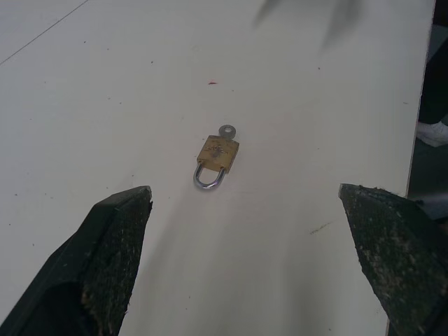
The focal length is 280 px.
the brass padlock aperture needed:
2.2 centimetres
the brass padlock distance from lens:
17.7 centimetres
